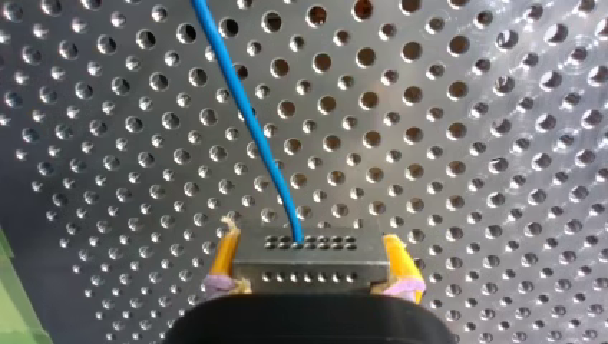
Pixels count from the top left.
Taking depth into account, the connector near [309, 265] and the spot at pixel [501, 58] are 5.5in apart.
Between the spot at pixel [448, 311] and the connector near [309, 265], the lens is nearest to the connector near [309, 265].
The spot at pixel [296, 86] appears at a camera distance of 8.1in.
The distance from the camera to the spot at pixel [397, 314] comes out to 3.2in.
As far as I can tell, the spot at pixel [263, 201] is 9.4in from the camera.
